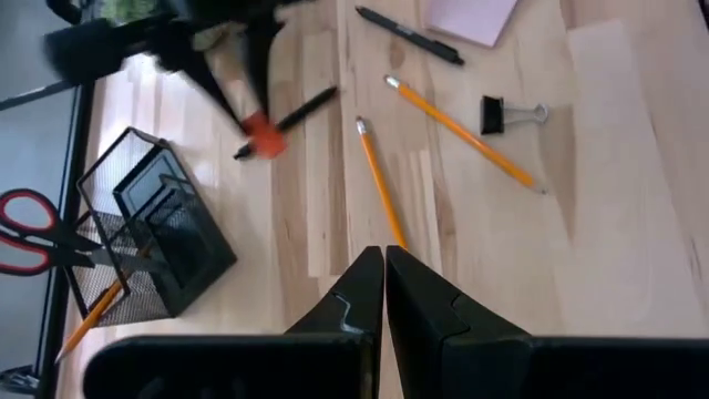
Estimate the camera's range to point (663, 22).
That's 29.3 cm.
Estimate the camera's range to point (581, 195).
That's 29.0 cm.
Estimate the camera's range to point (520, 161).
That's 31.2 cm.
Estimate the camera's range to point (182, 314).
That's 40.7 cm.
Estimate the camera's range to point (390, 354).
That's 32.0 cm.
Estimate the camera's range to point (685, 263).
That's 25.8 cm.
